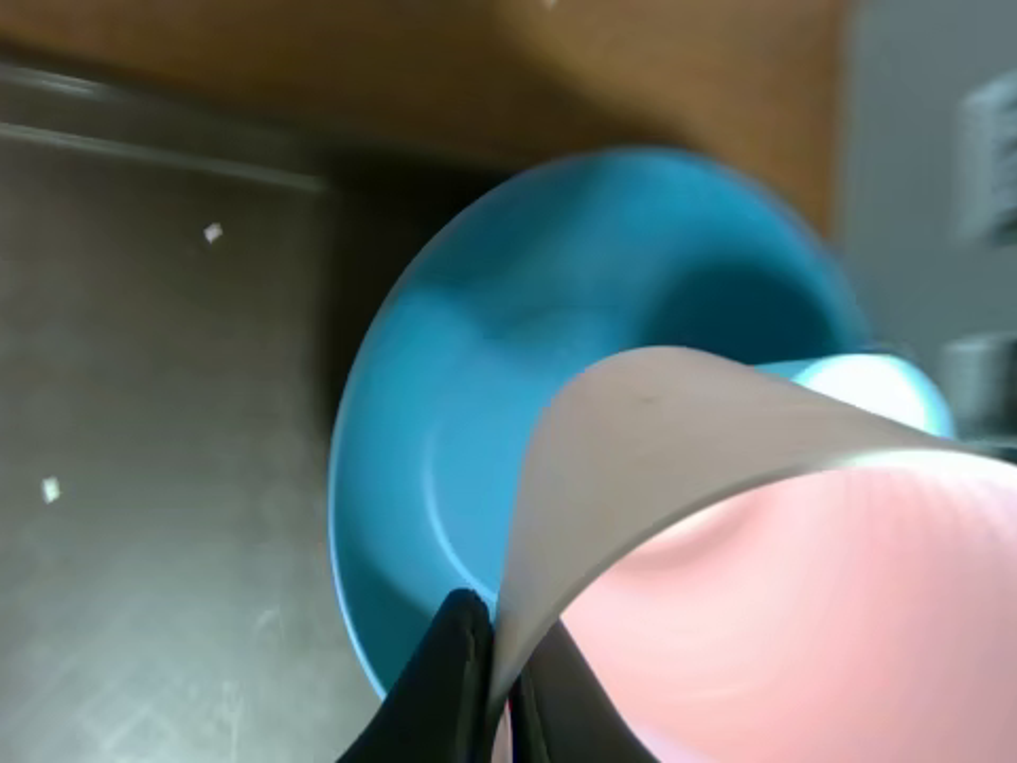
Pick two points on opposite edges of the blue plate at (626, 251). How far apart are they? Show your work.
Actual span ~ 17.0 cm
Opposite edges: (328, 520), (772, 200)
Span in pixels = sqrt((772 - 328)**2 + (520 - 200)**2) = 547 px
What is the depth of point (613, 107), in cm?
25.6
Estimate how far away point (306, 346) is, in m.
0.212
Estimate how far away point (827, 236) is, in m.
0.303
